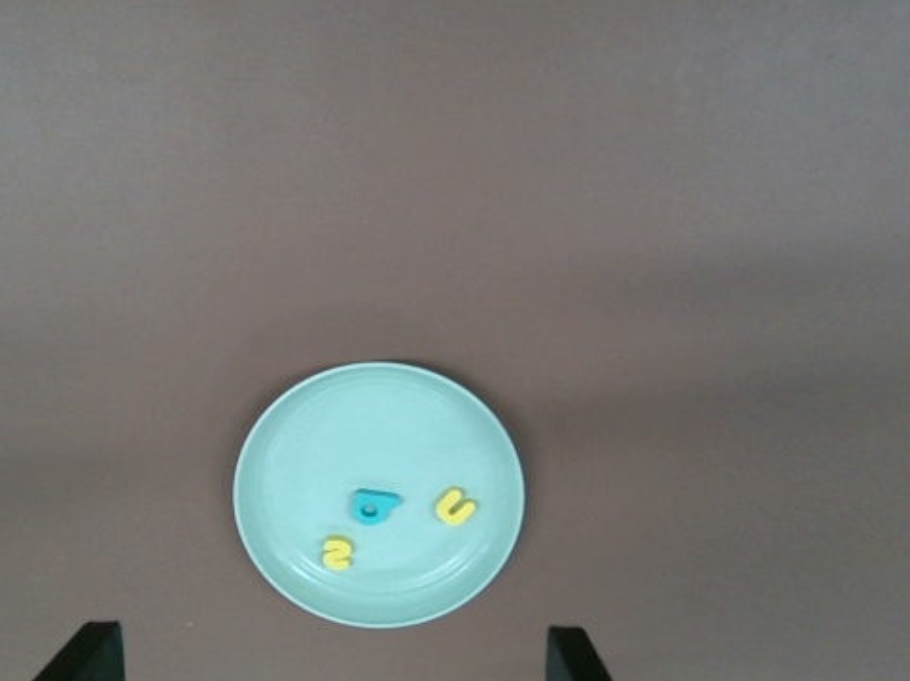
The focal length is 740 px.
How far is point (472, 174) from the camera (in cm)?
46.3
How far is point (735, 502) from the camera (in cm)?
52.4
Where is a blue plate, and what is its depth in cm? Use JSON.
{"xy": [379, 483], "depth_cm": 51.7}
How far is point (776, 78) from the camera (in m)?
0.445
